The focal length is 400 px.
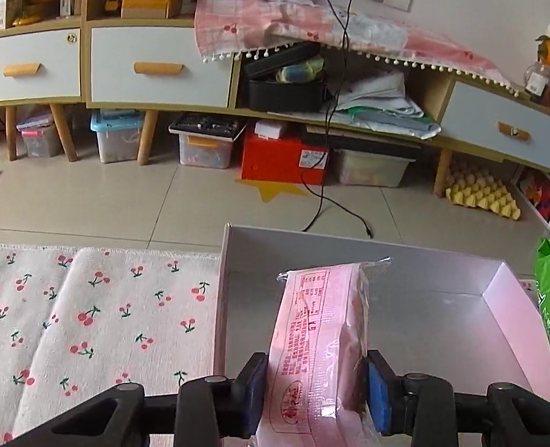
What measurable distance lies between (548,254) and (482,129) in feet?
3.077

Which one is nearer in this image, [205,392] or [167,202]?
[205,392]

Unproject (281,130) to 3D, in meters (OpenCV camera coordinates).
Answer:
(0.014, -0.237, 1.001)

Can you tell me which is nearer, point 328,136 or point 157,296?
point 157,296

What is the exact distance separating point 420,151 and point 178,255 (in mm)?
874

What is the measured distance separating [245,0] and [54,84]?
20.34 inches

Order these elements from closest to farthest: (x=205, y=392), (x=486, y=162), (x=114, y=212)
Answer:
(x=205, y=392) → (x=114, y=212) → (x=486, y=162)

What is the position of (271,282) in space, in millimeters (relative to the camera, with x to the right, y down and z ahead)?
(-3, 45, 303)

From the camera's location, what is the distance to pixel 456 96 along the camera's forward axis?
914mm

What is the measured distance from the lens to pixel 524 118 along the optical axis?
937 millimetres

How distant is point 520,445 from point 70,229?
0.927 m

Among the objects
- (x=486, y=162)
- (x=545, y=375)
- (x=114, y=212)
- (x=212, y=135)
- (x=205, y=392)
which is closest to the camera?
(x=205, y=392)

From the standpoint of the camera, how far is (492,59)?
1072 mm

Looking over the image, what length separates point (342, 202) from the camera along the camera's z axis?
103.2 centimetres

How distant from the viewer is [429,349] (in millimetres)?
275

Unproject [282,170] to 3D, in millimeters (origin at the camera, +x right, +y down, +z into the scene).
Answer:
(19, -139, 1037)

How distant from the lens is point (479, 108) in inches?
36.58

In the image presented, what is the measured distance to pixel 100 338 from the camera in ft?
0.795

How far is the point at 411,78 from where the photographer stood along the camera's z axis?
1125 mm

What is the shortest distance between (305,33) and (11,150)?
0.884 meters

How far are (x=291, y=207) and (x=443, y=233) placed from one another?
0.413 meters

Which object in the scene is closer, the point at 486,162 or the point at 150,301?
the point at 150,301

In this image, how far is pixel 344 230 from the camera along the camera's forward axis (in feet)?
3.090
